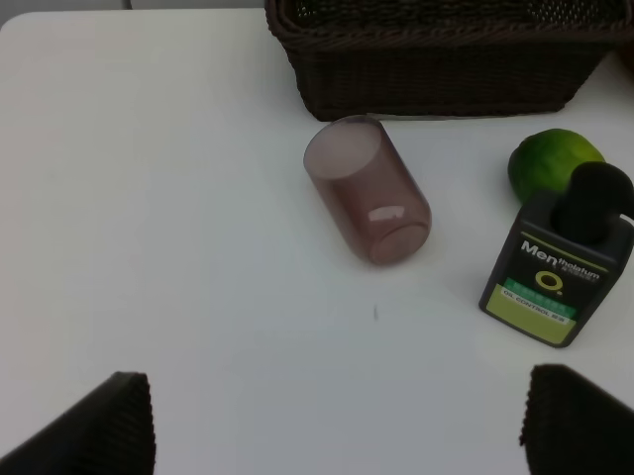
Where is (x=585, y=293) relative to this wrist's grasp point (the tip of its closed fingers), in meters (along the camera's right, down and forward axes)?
(0.147, -0.001, 0.221)

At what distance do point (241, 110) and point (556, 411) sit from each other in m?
0.47

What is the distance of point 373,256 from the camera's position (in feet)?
1.38

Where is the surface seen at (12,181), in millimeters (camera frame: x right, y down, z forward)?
(-247, -48, 485)

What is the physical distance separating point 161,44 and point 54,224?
0.23 metres

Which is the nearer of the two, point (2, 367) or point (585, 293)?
point (585, 293)

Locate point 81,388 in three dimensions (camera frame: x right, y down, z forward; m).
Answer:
(-0.153, 0.093, 0.385)

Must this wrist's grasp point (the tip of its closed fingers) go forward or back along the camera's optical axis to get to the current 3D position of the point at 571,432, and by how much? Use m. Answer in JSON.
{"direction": "back", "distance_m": 0.021}

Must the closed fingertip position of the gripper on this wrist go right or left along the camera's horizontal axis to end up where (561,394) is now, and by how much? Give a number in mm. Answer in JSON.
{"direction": "right", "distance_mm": 38}

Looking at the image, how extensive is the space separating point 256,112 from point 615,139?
314mm

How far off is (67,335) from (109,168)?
15.2 cm

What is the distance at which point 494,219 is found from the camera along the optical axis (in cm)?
47.1

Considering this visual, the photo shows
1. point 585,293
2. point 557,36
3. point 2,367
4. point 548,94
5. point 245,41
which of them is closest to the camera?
point 585,293

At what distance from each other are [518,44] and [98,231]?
1.140 feet

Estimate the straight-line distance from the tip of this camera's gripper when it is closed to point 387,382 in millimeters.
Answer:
276

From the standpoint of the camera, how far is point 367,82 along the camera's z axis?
1.607 ft

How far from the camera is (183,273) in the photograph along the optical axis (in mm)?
437

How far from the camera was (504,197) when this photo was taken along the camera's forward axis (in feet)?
1.59

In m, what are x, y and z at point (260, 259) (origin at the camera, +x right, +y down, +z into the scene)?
(-0.046, 0.013, 0.446)

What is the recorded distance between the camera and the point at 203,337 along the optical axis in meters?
0.41

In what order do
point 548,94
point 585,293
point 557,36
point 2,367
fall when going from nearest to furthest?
1. point 585,293
2. point 2,367
3. point 557,36
4. point 548,94

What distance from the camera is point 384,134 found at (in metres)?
0.44

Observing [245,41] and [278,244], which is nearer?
[278,244]

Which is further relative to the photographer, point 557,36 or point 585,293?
point 557,36

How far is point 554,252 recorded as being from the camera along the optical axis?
335mm

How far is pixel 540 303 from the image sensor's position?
14.63 inches

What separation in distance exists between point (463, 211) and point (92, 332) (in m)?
0.29
